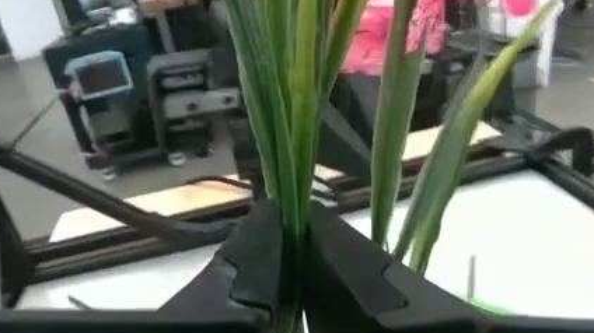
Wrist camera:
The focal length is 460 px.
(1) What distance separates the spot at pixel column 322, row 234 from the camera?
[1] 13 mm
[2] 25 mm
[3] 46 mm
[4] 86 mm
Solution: 4
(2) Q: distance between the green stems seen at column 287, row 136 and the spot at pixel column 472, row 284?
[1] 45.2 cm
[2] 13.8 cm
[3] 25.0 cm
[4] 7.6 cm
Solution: 1
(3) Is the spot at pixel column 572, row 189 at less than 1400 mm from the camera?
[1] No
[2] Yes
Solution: 2
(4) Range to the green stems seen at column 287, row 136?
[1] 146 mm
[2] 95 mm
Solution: 2
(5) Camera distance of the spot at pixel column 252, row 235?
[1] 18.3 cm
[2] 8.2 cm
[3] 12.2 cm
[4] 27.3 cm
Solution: 2
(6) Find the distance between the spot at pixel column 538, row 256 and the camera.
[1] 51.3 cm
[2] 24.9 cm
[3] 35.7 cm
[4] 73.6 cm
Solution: 1
